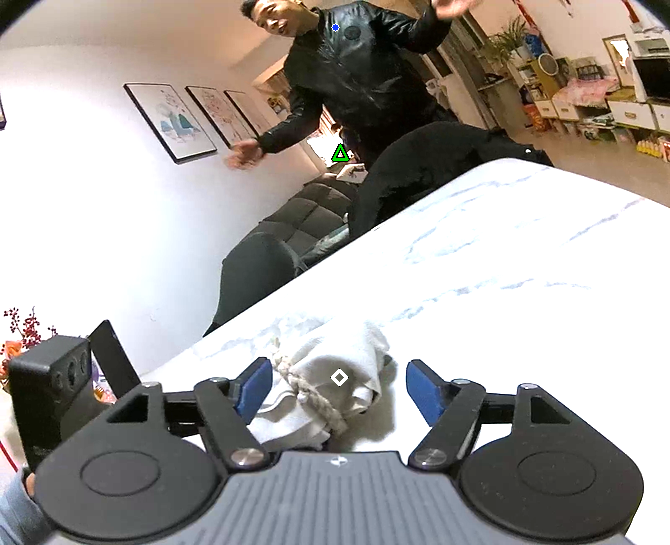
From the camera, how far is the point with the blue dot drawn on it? About 773 mm
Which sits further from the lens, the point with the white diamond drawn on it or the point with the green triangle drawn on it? The point with the green triangle drawn on it
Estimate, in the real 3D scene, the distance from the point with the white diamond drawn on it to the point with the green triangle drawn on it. About 4364 mm
